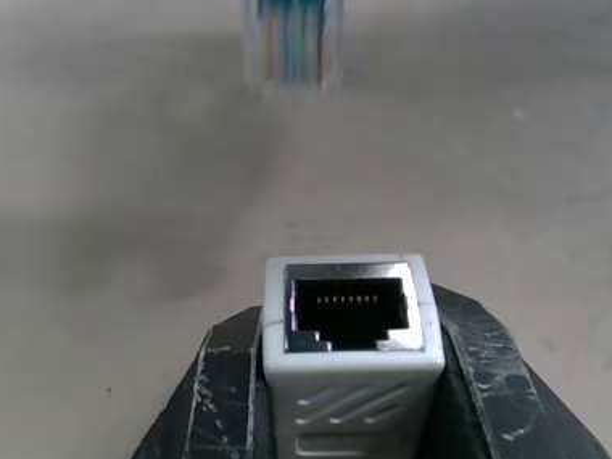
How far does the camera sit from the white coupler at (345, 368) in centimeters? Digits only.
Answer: 7.2
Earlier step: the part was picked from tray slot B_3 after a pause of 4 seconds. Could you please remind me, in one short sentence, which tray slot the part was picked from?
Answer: The part was picked from tray slot B_3.
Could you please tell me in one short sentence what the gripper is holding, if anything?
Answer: The gripper is holding a white coupler with a network socket.
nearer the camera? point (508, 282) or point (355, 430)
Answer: point (355, 430)
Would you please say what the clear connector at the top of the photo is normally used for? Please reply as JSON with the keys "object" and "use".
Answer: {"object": "clear connector", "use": "plugging a network cable into a matching port"}
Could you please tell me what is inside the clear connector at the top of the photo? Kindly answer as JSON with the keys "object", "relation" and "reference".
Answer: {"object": "coloured wires", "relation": "in", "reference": "clear connector"}
